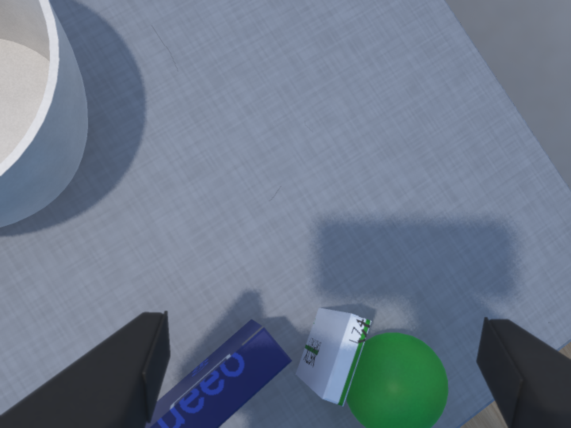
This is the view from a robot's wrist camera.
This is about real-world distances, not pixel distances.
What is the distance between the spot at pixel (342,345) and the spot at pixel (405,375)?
3.4 cm.
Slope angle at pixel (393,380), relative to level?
23°.
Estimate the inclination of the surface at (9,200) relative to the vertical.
1°.
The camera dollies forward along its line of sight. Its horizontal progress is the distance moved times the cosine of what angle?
79°.
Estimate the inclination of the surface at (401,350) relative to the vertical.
41°.
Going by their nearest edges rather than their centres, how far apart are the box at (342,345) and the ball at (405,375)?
0.7 cm.
